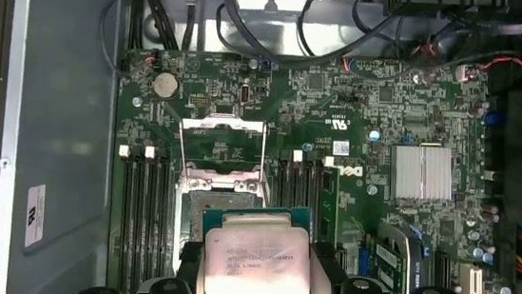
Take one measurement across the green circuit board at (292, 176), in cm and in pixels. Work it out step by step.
Real size ≈ 30.1 cm
Edge pixels: (113, 171), (483, 182)
Size in pixels = √((483 − 113)² + (182 − 171)²) = 370 px
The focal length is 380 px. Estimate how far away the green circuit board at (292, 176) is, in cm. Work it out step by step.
Depth = focal length × real size / size in pixels = 380 × 30.1 / 370 = 30.9 cm
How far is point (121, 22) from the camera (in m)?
0.32
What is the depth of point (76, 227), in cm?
24.9
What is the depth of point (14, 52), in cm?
16.4
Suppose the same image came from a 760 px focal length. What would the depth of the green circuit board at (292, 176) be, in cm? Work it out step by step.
Depth = focal length × real size / size in pixels = 760 × 30.1 / 370 = 61.8 cm
